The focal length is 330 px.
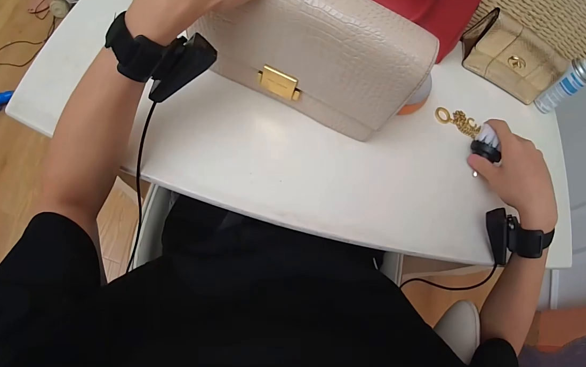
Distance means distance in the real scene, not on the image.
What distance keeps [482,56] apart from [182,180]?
500 millimetres

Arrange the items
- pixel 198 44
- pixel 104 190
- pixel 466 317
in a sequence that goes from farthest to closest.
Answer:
pixel 466 317, pixel 104 190, pixel 198 44

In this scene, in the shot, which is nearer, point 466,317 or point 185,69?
point 185,69

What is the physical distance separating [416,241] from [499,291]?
0.152 meters

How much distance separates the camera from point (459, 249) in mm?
372

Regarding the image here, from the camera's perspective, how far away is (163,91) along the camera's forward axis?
276 mm

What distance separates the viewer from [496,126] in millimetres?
375

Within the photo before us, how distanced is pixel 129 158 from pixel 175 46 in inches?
5.20

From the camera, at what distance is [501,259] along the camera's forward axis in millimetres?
350

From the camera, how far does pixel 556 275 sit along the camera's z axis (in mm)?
966

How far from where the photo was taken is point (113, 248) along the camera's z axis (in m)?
0.936

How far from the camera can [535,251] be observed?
29.8 centimetres

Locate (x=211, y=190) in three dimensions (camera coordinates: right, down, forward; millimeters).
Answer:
(-85, 8, 336)

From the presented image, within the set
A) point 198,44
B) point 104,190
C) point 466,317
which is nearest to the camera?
point 198,44

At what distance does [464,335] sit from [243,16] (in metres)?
0.461

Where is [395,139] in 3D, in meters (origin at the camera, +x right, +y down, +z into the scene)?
(0.130, -0.054, 0.399)

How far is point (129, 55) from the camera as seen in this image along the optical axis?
211 mm

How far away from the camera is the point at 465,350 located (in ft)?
1.140

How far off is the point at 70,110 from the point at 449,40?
48.6cm

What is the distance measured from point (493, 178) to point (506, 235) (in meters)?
0.074

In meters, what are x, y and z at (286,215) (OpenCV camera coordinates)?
(-0.006, 0.033, 0.344)

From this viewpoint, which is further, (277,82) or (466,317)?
(466,317)
